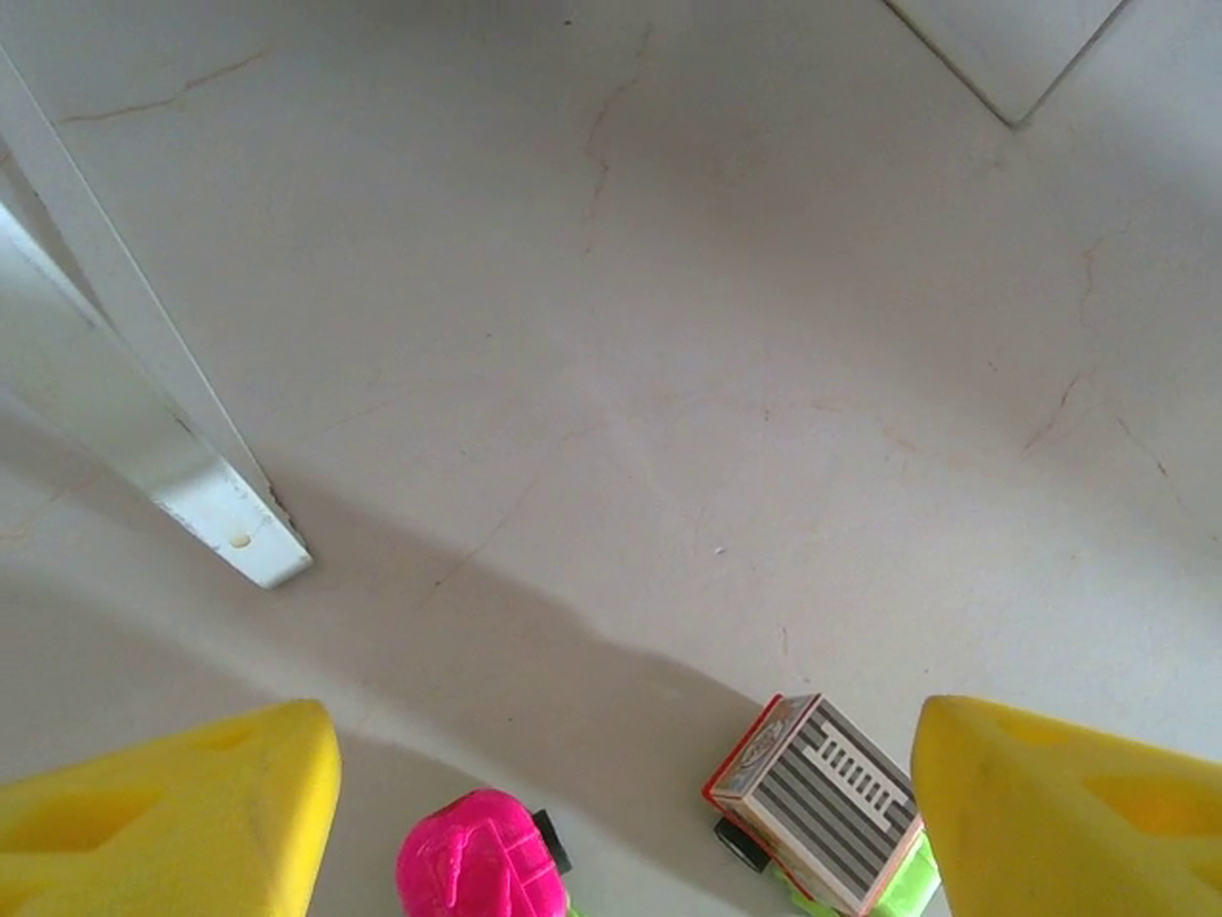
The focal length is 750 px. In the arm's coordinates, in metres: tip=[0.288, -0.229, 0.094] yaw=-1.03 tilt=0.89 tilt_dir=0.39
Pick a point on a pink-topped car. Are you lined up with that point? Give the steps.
Pink-topped car: at (485, 858)
Where the gripper would land if lowered vertically: (558, 762)
Gap right in the image ≈ -0.016 m
Gap up in the image ≈ -0.016 m
Image right, in the arm's axes = (cos(yaw), sin(yaw)) = (cos(-1.03), sin(-1.03)) = (0.515, -0.857)
Image up, in the arm's axes = (-sin(yaw), cos(yaw)) = (0.857, 0.515)
Move = gap right × image right + gap up × image up = -0.016 × (0.515, -0.857) + (-0.016) × (0.857, 0.515) = (-0.022, 0.005) m
New position = tip + move = (0.288, -0.229) + (-0.022, 0.005) = (0.266, -0.224) m
Length of the move = √((-0.022)² + 0.005²) = 0.023 m
Lined up (within 0.02 m)? 0.023 ≥ 0.02, so no
